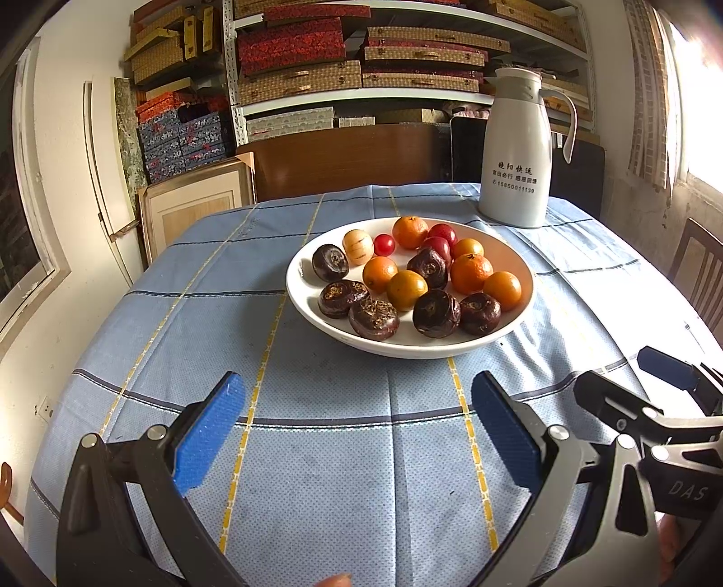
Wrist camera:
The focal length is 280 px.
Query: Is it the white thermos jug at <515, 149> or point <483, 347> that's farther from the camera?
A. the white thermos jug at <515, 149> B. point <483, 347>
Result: A. the white thermos jug at <515, 149>
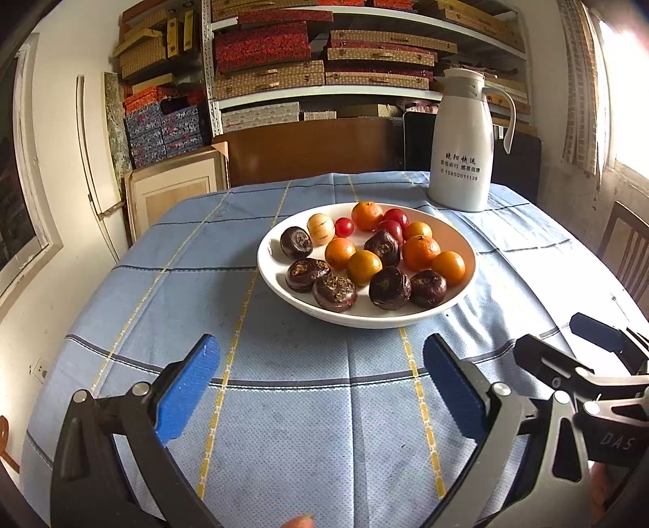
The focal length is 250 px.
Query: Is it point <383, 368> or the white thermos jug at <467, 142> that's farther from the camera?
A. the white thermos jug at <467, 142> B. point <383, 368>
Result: A. the white thermos jug at <467, 142>
